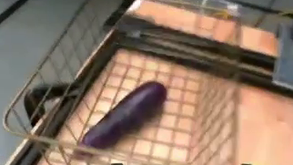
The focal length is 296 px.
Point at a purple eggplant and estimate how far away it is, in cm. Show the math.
Position in the image: (125, 114)
Edges: (116, 105), (134, 129)
Apparent size = √((134 − 116)² + (129 − 105)²) = 30 px
Physical size ≈ 4.2 cm
Depth = focal length × physical size ÷ apparent size = 296 × 4.2 ÷ 30 = 41.4 cm
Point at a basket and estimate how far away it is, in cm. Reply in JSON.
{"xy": [136, 94], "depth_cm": 41.6}
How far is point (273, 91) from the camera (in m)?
0.50
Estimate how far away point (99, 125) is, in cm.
39.3
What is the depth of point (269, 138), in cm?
43.7
